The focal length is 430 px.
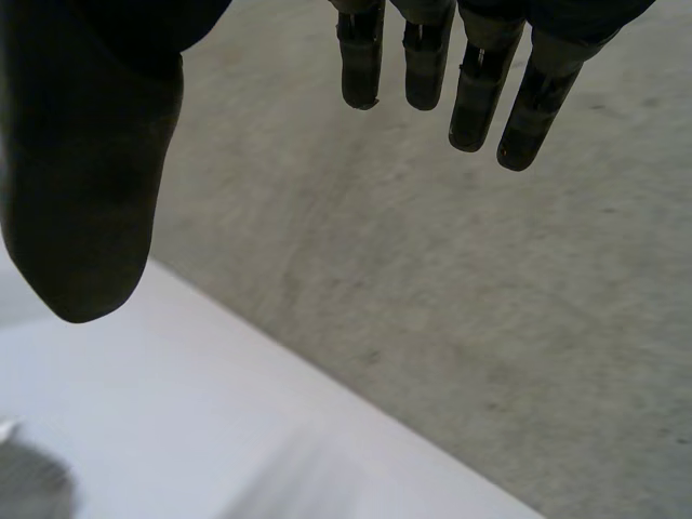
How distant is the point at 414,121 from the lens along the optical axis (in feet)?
2.186

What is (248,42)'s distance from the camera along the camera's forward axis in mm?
736

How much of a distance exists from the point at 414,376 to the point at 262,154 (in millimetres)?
458

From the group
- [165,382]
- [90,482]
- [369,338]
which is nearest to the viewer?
[90,482]

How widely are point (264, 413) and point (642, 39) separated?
2.347ft

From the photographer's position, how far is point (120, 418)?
1.452ft

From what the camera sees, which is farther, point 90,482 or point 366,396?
point 366,396

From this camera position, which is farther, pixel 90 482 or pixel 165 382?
pixel 165 382

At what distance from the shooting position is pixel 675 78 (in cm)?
56.5

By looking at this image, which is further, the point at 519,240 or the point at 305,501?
the point at 519,240

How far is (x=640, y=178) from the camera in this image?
23.03 inches

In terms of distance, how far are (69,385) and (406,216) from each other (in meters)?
0.497

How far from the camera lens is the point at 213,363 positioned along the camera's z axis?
1.991 ft

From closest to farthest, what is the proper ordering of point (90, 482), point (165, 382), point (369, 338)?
point (90, 482) → point (165, 382) → point (369, 338)

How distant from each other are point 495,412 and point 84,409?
562mm

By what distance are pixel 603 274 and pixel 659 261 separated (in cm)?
7.1

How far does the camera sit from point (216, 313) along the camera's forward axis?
74.8 centimetres

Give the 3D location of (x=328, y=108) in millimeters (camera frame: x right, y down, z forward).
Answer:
(-23, -244, 704)

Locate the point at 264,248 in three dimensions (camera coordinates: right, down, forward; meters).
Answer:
(-0.137, -0.014, 0.755)

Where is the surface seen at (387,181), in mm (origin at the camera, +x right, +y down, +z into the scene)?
(73, -120, 685)

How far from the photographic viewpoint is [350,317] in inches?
28.31

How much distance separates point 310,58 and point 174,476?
62.7cm

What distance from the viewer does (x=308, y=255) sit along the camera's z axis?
0.732 metres
